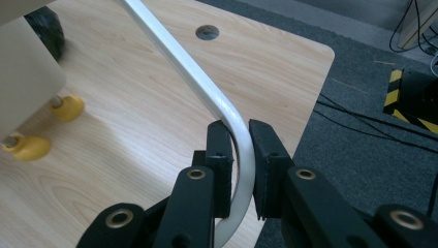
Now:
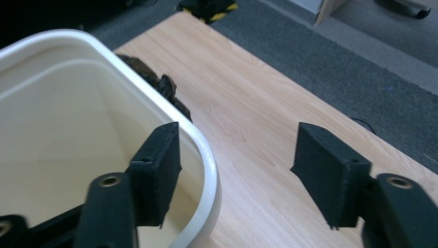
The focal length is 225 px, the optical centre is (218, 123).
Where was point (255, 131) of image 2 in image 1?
[134, 31]
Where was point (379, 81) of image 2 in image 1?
[288, 28]
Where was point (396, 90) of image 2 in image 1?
[303, 34]
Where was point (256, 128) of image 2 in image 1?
[135, 29]
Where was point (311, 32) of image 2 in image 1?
out of view
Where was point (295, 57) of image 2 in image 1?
hidden
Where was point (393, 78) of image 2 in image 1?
[299, 24]
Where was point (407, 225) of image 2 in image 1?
on the gripper
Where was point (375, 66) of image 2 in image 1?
[283, 18]
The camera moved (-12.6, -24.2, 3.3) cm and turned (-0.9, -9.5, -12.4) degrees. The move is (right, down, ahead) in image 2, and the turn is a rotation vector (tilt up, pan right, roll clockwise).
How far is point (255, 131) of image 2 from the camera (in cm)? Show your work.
In image 1: (134, 31)
Lens distortion: small
Without the rotation = (134, 31) rotated by (0.9, 9.5, 12.4) degrees = (195, 19)
Disparity in y = 19 - 131 = -112 px
Pixels from centre = 19 - 123 = -104 px
Depth = (focal length * move down - pixels from centre * move ahead) / disparity = (225 * (-24.2) - (-104) * 3.3) / (-112) = (-5445 - (-343.2)) / (-112) = -5101.8 / (-112) = 45.6 cm
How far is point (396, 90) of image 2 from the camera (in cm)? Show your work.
In image 1: (303, 34)
Lens distortion: small
Without the rotation = (303, 34) rotated by (0.9, 9.5, 12.4) degrees = (369, 48)
Disparity in y = 48 - 90 = -42 px
Pixels from centre = 48 - 123 = -75 px
Depth = (focal length * move down - pixels from centre * move ahead) / disparity = (225 * (-24.2) - (-75) * 3.3) / (-42) = (-5445 - (-247.5)) / (-42) = -5197.5 / (-42) = 123.8 cm
